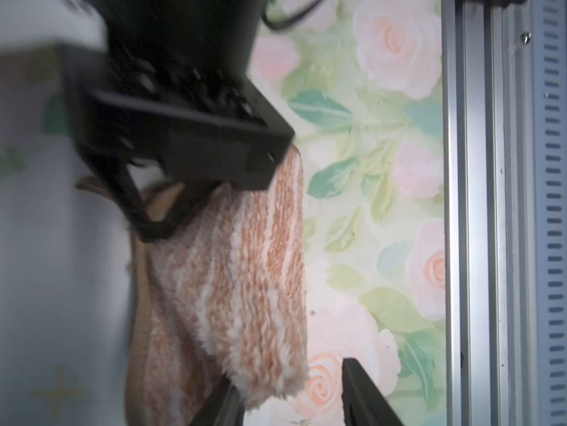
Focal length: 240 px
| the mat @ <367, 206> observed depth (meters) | 0.18 |
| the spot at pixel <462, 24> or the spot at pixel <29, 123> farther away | spot at pixel <462, 24> |
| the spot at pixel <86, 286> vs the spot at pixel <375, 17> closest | spot at pixel <86, 286> |
